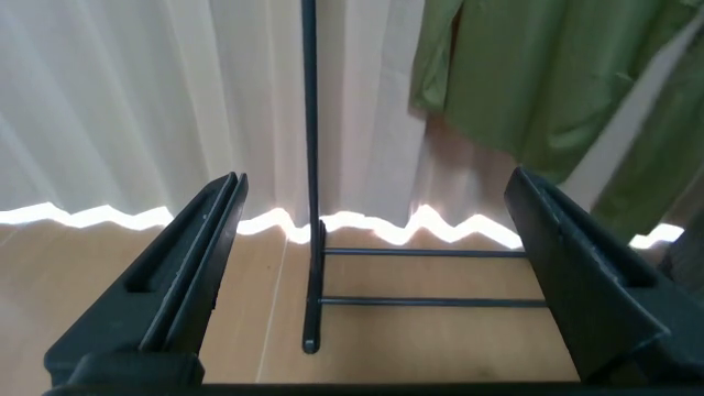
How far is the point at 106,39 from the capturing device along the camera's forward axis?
2.318 feet

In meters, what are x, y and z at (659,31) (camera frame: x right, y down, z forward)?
(0.393, -0.206, 0.440)

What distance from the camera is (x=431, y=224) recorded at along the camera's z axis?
103.1 centimetres

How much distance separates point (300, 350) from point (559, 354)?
0.560 m

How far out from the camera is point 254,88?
2.537 ft

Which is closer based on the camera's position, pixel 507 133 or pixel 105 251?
pixel 507 133

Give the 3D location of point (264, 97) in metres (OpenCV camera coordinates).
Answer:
(-0.183, -0.219, 0.792)

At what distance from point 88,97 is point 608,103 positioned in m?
1.021

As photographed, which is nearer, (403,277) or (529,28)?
(529,28)

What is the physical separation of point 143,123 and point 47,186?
0.436 meters

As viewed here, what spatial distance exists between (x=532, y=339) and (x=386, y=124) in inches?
22.99

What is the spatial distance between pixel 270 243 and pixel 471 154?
0.576 meters

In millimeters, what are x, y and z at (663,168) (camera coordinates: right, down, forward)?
(442, -37, 487)

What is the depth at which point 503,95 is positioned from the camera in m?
0.606

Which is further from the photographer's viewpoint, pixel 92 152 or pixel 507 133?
pixel 92 152

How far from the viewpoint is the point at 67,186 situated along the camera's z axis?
990mm

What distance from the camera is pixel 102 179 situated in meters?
0.963

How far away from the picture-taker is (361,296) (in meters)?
0.861

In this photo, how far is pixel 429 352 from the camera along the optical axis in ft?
2.480

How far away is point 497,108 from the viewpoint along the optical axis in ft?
2.051

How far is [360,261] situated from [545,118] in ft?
1.821
